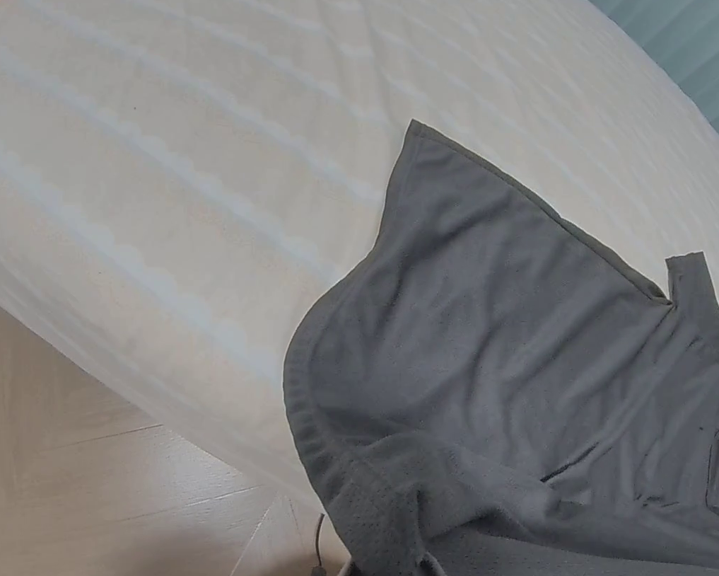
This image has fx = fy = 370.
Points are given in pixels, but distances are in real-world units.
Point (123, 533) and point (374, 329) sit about 58.0 centimetres from each other.
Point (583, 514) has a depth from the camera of 22.2 centimetres.
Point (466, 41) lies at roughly 46.1 centimetres from the camera.
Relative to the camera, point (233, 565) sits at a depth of 49.0 centimetres.
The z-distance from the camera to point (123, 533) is 45.9 centimetres.
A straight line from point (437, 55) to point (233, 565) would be 80.8 centimetres long.
